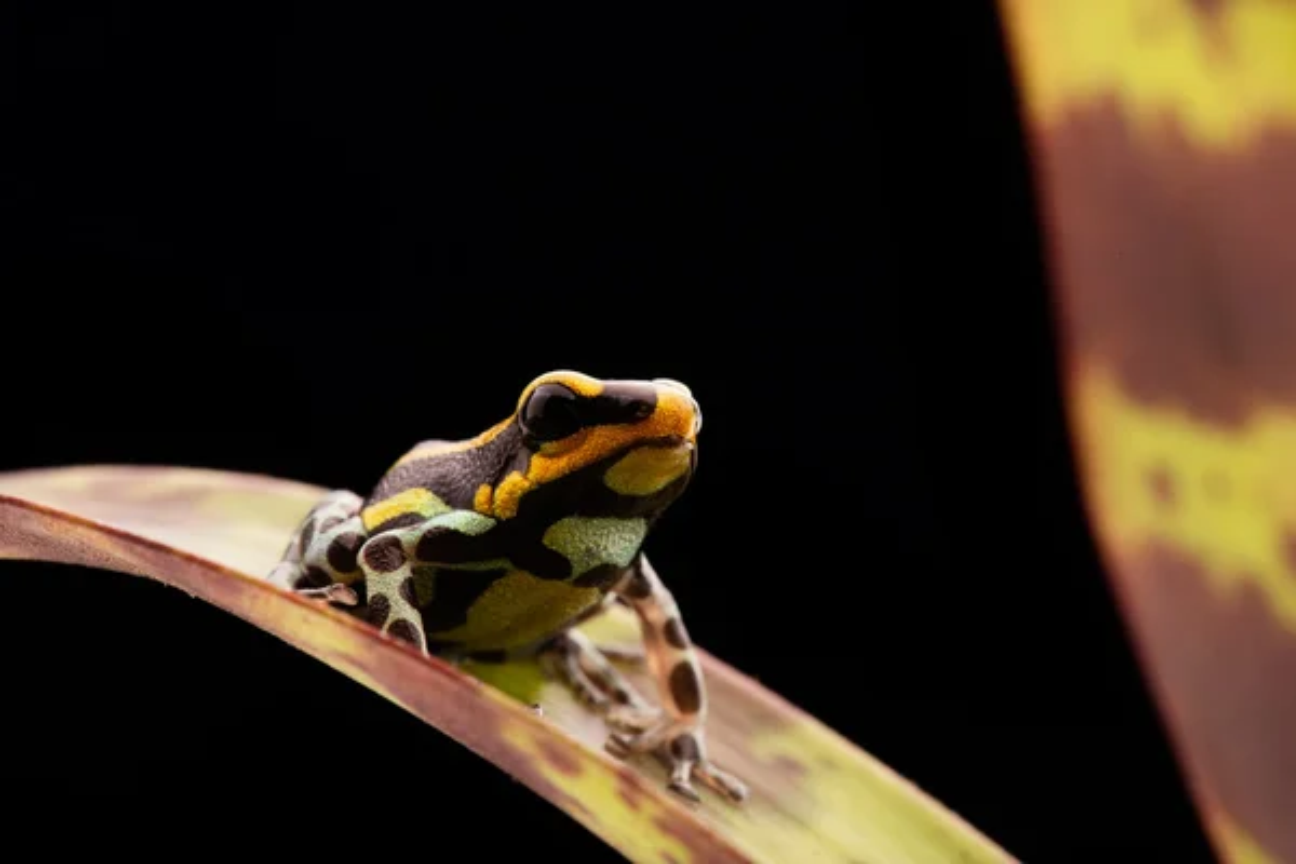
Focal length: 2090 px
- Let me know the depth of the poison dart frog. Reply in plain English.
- The camera sees the poison dart frog at a depth of 0.073 m.
